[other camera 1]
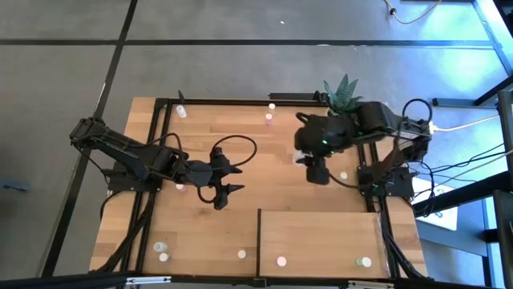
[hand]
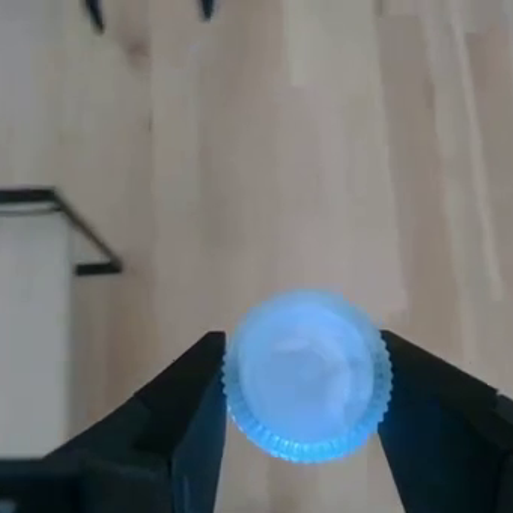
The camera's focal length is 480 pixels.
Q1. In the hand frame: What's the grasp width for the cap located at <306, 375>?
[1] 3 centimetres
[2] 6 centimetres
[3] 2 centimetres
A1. 1

